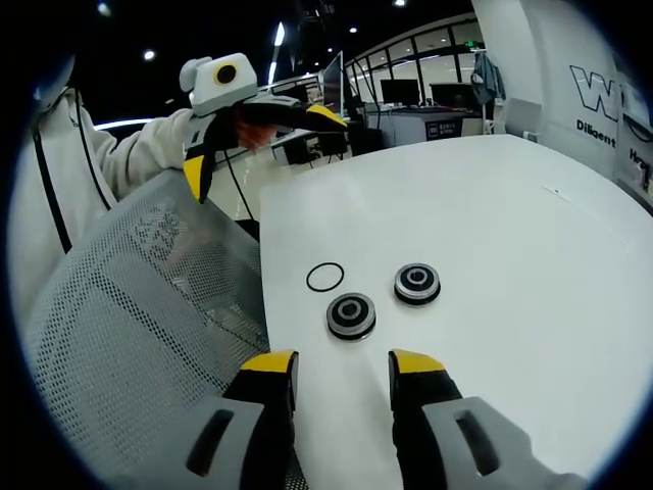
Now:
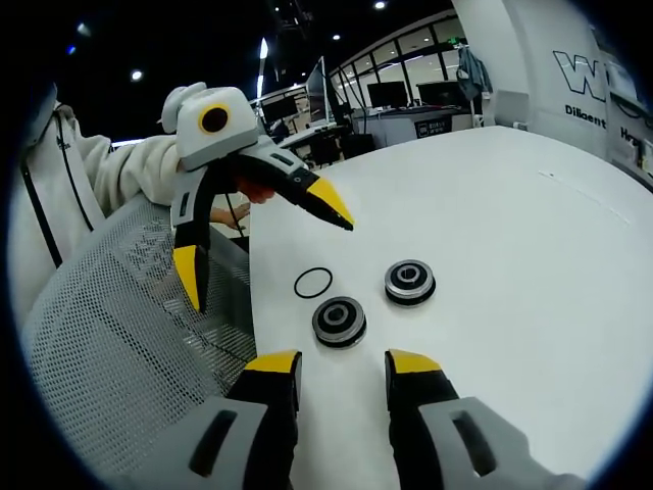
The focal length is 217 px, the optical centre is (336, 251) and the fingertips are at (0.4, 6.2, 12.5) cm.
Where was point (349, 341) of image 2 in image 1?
[360, 335]
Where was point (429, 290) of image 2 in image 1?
[434, 293]
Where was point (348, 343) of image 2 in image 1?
[359, 337]
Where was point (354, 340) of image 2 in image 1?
[364, 334]
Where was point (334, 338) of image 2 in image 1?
[346, 331]
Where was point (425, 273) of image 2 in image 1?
[432, 277]
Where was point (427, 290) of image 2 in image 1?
[432, 292]
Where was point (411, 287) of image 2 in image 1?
[419, 289]
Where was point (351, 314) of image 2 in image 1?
[364, 310]
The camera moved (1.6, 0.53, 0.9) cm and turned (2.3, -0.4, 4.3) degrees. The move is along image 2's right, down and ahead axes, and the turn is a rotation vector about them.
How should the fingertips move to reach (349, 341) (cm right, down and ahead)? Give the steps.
In image 1: (360, 335)
Lens distortion: small
Corrected for the turn = (360, 335) rotated by (-2.3, 0.4, -4.3) degrees = (369, 343)
Disparity in x = 369 - 349 = 20 px
Pixels from centre = 369 - 336 = 33 px
Depth = (focal length × move right - pixels from centre × move ahead) / disparity = (217 × 1.6 - 33 × 0.9) / 20 = (347.2 - 29.7) / 20 = 317.5 / 20 = 15.9 cm
Right of the camera ≈ 1.0 cm
Down from the camera ≈ 7.0 cm
Offset = (right, down, depth) - fingertips = (1.0, 7.0, 15.9) - (0.4, 6.2, 12.5) = (0.6, 0.8, 3.4) cm
Between the fingers? no
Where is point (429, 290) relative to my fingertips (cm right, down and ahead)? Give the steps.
In image 1: (434, 293)
Lens distortion: too large to triangulate
Depth by eye ≈ 16.3 cm
Right of the camera ≈ 7.5 cm
Down from the camera ≈ 3.2 cm
Offset = (right, down, depth) - fingertips = (7.5, 3.2, 16.3) - (0.4, 6.2, 12.5) = (7.1, -3.0, 3.8) cm
Between the fingers? no
